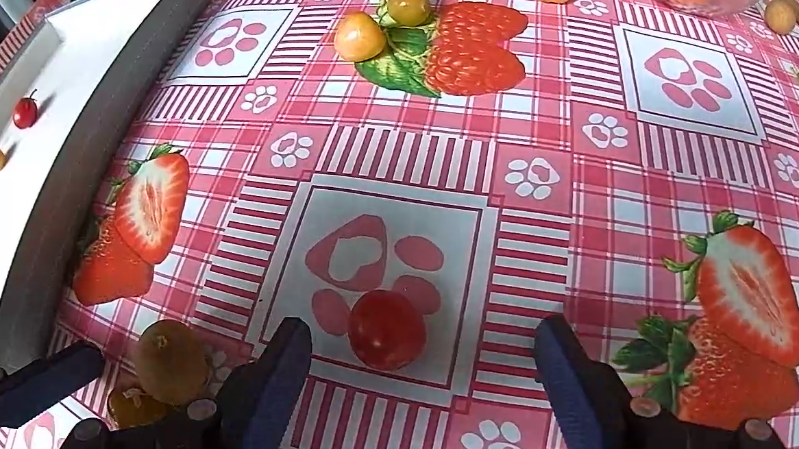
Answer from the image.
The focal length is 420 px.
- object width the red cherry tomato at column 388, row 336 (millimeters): 22
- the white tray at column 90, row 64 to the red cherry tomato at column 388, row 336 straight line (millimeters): 311
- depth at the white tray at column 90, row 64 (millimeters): 233
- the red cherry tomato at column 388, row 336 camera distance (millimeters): 112
